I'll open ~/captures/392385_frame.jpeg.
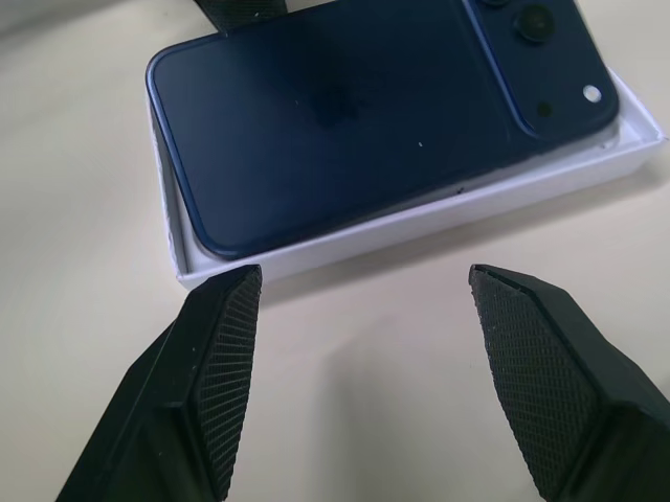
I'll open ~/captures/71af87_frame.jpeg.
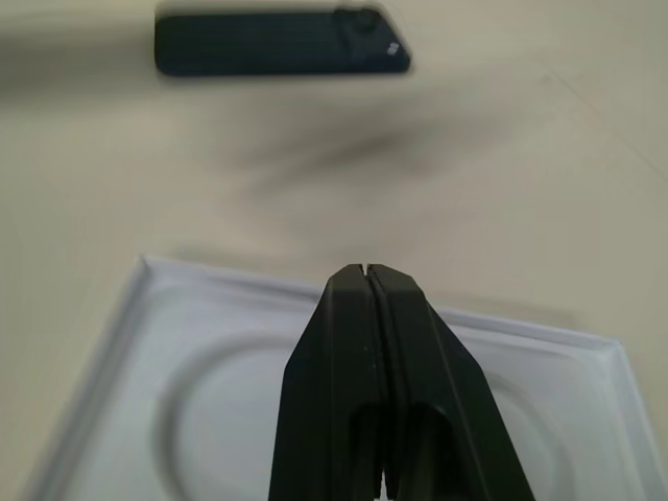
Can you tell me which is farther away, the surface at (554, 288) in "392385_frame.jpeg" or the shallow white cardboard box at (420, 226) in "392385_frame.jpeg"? shallow white cardboard box at (420, 226) in "392385_frame.jpeg"
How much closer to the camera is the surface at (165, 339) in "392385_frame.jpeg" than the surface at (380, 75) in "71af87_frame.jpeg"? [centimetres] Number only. 18.0
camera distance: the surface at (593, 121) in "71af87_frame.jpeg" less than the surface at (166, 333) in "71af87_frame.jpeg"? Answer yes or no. No.
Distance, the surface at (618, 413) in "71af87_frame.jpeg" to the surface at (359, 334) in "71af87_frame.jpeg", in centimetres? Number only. 12.3
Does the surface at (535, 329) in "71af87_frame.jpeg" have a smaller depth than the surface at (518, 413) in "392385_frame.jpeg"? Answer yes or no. No.
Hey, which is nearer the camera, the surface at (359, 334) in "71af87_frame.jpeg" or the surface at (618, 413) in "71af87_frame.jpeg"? surface at (359, 334) in "71af87_frame.jpeg"
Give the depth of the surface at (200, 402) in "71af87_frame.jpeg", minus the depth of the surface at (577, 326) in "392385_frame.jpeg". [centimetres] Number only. 6.5
